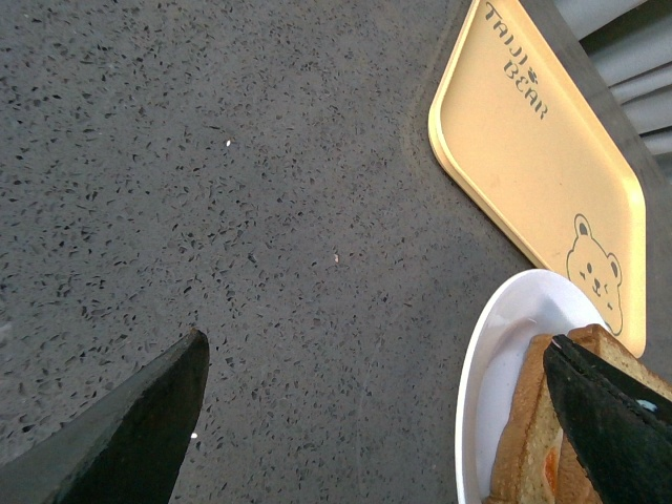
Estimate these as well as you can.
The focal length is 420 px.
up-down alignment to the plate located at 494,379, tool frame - 12cm down
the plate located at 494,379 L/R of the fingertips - Right
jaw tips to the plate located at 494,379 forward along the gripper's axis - 10cm
